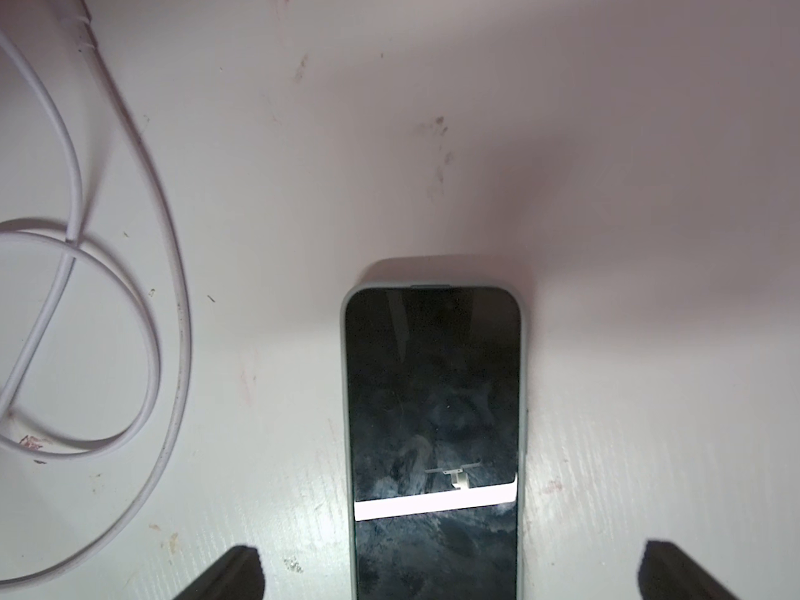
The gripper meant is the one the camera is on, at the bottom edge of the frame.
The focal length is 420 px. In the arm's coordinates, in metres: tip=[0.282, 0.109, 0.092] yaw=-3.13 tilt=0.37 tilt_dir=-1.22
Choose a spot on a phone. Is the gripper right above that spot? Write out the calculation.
Phone: pixel (430, 340)
Where the gripper would land: (472, 445)
Gap right in the image ≈ -0.018 m
Gap up in the image ≈ 0.040 m
Image right, in the arm's axes = (cos(yaw), sin(yaw)) = (cos(-3.13), sin(-3.13)) = (-1.000, -0.012)
Image up, in the arm's axes = (-sin(yaw), cos(yaw)) = (0.012, -1.000)
Move = gap right × image right + gap up × image up = -0.018 × (-1.000, -0.012) + 0.040 × (0.012, -1.000) = (0.018, -0.040) m
Target = tip + move = (0.282, 0.109) + (0.018, -0.040) = (0.300, 0.069) m
Length of the move = √(0.018² + (-0.040)²) = 0.044 m
Lined up (within 0.02 m)? 0.044 ≥ 0.02, so no
